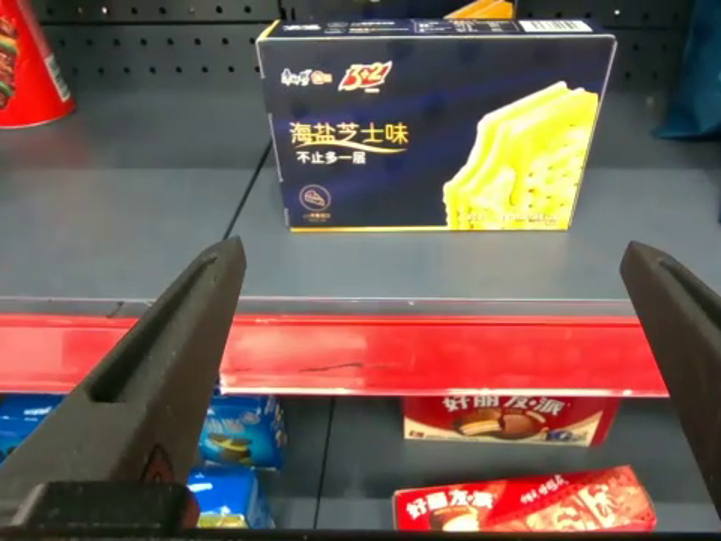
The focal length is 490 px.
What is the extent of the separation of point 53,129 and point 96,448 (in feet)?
1.739

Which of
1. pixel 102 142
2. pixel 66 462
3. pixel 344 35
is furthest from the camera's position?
pixel 102 142

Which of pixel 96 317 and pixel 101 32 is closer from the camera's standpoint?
pixel 96 317

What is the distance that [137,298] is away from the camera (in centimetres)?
30.1

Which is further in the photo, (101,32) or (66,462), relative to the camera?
(101,32)

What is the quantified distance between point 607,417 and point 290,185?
23.39 inches

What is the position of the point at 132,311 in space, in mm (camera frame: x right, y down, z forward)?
(-131, 24, 297)

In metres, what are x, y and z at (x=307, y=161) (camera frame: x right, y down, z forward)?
(-0.034, -0.072, 0.328)

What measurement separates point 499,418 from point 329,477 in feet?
0.865

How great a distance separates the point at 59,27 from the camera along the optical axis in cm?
57.3

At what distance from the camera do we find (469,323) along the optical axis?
287 mm

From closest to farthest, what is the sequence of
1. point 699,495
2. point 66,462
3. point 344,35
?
point 66,462 → point 344,35 → point 699,495

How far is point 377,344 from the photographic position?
0.977 ft

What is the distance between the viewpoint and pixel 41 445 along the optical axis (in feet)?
0.233

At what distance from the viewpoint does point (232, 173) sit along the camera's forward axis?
0.420 m

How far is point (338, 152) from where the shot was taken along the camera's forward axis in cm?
32.3

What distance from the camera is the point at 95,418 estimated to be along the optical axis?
75 millimetres

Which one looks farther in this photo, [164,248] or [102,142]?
[102,142]

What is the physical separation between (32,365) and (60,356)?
0.072 ft

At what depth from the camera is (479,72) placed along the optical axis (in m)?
0.285

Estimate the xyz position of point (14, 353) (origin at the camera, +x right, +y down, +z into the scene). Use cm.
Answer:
(-21.0, 5.1, 31.8)

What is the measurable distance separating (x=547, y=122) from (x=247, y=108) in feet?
1.047

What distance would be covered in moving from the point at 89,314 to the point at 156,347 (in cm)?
24.5
